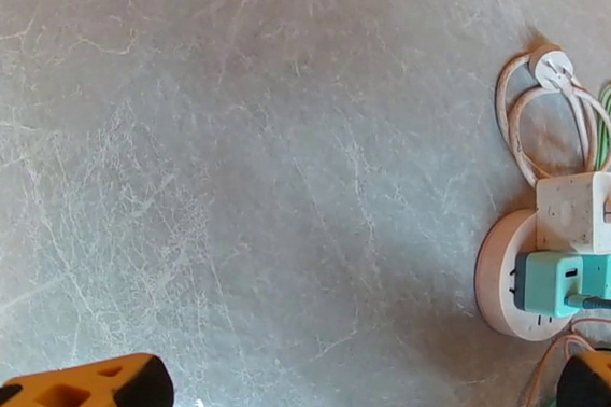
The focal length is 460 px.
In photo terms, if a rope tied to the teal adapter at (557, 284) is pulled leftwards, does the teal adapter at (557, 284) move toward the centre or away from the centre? toward the centre
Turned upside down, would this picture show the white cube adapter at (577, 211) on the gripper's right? no
